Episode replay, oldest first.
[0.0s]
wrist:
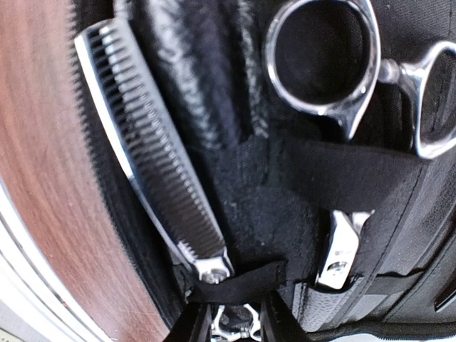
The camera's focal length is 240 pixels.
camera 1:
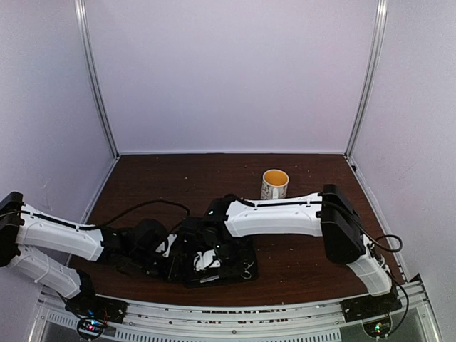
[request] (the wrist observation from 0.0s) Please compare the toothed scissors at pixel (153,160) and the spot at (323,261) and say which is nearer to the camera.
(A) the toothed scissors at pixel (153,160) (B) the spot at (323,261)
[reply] (A)
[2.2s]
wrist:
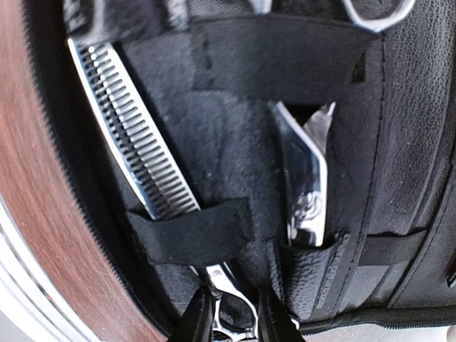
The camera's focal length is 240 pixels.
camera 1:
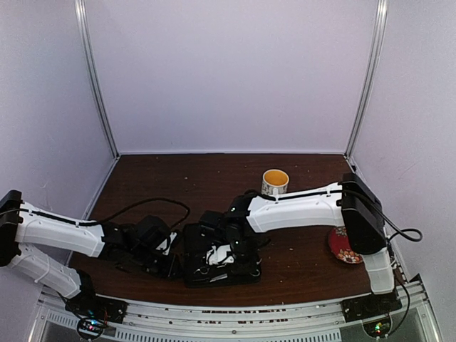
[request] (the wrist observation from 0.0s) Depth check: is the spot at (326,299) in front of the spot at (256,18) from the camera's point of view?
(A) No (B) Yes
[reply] (A)
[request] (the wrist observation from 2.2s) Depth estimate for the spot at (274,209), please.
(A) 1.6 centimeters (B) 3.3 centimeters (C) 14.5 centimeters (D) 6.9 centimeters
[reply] (D)
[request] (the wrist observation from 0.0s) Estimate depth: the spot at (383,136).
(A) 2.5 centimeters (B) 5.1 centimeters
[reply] (B)
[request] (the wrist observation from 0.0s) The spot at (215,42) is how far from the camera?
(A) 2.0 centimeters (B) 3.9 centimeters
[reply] (B)
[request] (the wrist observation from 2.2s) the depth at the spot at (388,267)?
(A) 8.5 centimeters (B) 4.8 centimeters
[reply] (A)
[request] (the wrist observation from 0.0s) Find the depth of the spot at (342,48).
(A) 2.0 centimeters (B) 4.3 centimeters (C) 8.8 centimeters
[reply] (B)
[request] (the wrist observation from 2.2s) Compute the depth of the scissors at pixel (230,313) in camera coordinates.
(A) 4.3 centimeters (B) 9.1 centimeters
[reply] (B)
